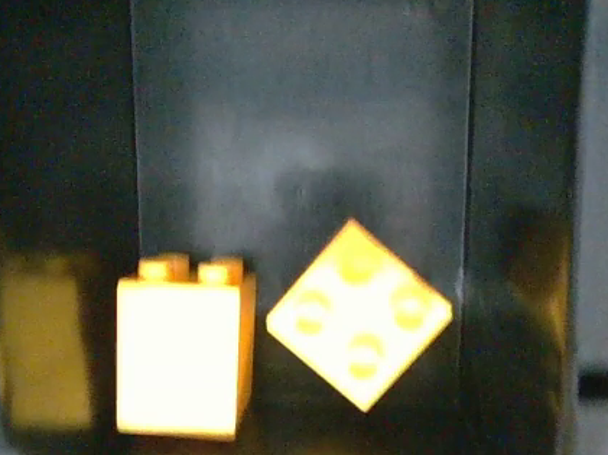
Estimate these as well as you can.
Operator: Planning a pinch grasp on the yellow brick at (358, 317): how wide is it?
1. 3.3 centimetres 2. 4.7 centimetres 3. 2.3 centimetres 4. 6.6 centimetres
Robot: 1. 3.3 centimetres
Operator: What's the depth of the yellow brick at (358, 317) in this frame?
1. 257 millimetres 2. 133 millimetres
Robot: 2. 133 millimetres
